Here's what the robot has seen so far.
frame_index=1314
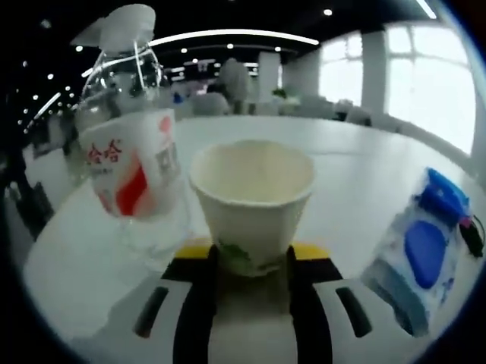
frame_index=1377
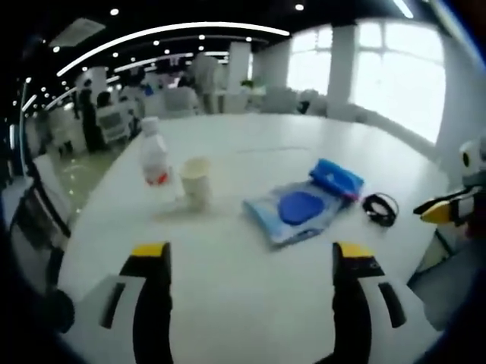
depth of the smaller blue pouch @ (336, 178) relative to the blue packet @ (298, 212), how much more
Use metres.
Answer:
Close to 0.06 metres.
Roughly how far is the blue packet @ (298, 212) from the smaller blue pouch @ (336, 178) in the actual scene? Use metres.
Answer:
Close to 0.14 metres.
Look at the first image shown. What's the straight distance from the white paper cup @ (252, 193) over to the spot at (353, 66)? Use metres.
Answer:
Just about 3.76 metres.
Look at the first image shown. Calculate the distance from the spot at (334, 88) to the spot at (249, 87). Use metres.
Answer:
roughly 2.23 metres
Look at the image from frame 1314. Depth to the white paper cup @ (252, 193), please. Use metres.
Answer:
Around 0.11 metres.
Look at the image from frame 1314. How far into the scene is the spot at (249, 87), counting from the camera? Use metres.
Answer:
Roughly 2.26 metres.
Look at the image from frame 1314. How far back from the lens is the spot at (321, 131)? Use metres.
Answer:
Roughly 0.58 metres.
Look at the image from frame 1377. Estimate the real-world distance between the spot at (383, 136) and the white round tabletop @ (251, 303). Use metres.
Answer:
The distance is about 1.72 metres.
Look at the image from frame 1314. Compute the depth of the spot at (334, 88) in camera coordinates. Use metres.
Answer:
2.98 metres from the camera.
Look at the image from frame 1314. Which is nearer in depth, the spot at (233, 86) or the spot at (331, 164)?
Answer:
It looks like the spot at (331, 164) is nearer.
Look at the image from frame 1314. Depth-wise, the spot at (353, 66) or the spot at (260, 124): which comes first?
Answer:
It looks like the spot at (260, 124) is nearer.
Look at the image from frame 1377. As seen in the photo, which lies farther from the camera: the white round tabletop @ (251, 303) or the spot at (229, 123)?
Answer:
The spot at (229, 123) is further.
